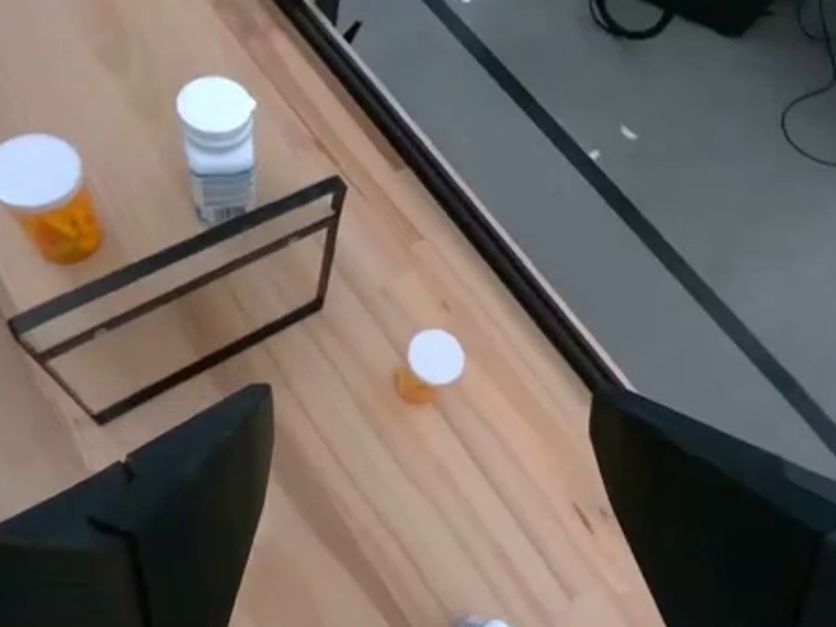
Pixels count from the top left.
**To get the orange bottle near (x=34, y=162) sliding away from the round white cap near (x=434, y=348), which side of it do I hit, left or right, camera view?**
right

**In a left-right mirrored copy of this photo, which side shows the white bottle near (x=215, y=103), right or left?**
right

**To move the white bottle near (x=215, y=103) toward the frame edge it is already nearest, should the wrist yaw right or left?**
right

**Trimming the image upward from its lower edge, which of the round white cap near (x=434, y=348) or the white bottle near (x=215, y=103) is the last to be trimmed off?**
the white bottle

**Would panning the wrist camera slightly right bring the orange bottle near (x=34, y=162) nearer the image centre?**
no

